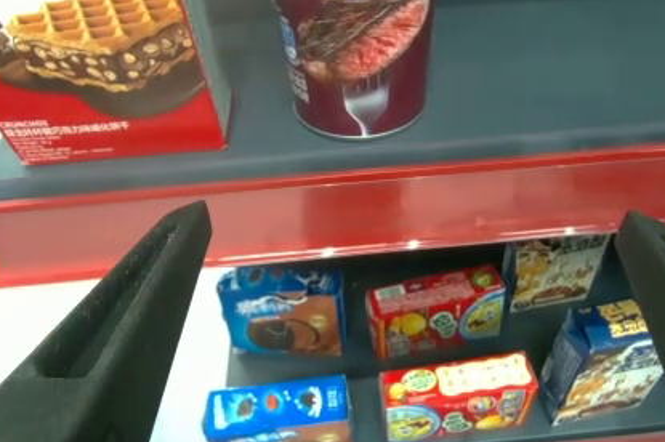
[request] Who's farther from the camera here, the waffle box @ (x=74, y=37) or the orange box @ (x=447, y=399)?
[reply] The orange box
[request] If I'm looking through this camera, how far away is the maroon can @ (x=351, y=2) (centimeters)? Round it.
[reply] Around 19 centimeters
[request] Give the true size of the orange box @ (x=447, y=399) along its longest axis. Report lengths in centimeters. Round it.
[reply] Around 14 centimeters
